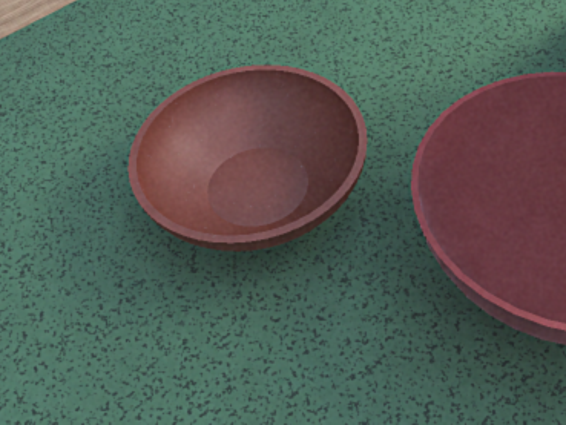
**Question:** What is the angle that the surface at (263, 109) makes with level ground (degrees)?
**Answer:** around 42°

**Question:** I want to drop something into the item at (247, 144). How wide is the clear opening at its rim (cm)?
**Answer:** around 11.9 cm

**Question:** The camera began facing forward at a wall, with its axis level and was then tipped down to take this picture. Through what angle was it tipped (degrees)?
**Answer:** around 52°

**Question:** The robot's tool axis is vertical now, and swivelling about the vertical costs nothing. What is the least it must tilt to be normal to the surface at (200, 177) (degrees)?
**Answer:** around 30°

